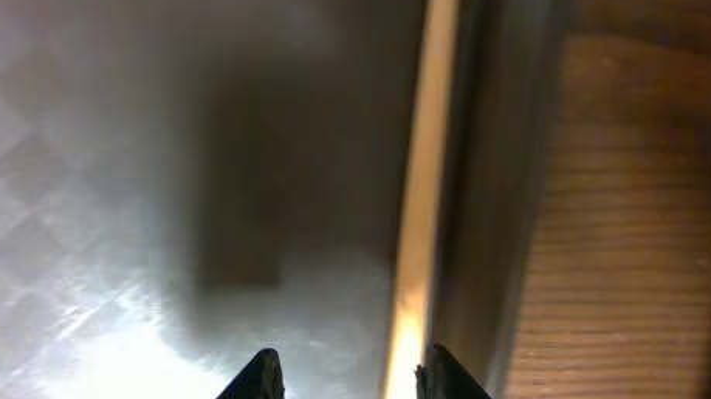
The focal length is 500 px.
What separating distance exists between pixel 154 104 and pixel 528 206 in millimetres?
92

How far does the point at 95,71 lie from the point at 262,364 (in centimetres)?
7.1

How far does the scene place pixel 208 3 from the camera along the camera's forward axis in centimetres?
10.8

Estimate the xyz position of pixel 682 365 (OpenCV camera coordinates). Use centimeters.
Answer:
(9.3, 4.7, 14.4)

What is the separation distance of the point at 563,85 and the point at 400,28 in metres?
0.044

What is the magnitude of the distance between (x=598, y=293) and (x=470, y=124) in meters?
0.060

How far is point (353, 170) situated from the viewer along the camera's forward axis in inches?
4.64

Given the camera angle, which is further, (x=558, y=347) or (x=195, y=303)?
(x=558, y=347)

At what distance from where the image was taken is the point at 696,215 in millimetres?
139

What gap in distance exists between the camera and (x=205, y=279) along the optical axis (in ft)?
0.375

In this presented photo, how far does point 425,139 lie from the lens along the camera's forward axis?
4.64 inches

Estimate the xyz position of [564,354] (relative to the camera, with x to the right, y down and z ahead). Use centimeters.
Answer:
(5.7, 4.2, 13.7)

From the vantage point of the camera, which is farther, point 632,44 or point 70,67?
point 632,44

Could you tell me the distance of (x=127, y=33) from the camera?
0.106 metres

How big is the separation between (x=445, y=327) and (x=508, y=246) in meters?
0.025

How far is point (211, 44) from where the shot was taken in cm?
10.9

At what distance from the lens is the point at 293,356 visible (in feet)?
0.395

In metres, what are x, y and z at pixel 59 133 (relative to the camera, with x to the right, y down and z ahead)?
(-0.063, -0.014, 0.105)

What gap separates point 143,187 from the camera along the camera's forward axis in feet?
0.360

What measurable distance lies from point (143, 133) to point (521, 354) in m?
0.110
